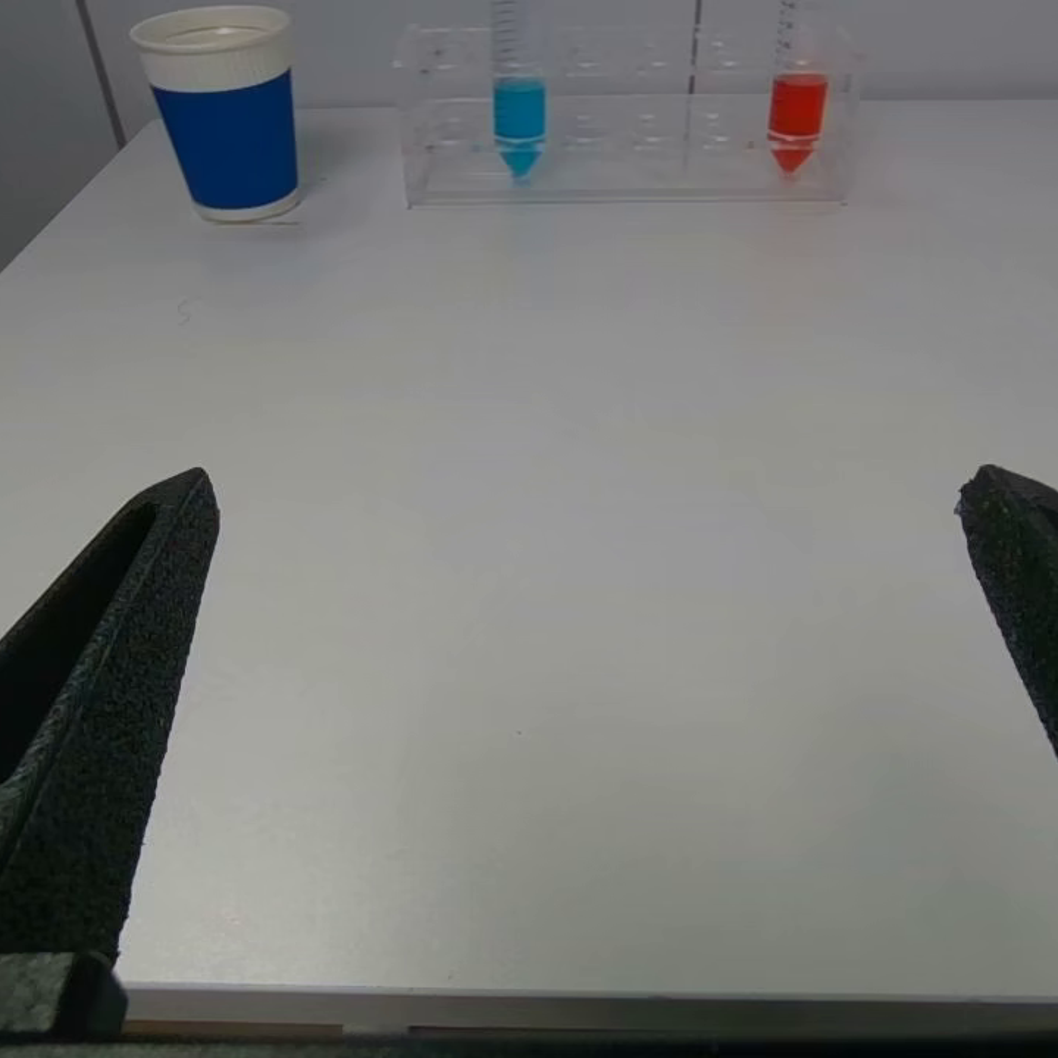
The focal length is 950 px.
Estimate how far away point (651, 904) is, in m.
0.218
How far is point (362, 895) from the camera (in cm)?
22.3
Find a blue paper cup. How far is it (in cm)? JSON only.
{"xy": [213, 49], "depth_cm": 45.0}
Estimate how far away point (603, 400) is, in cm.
37.5
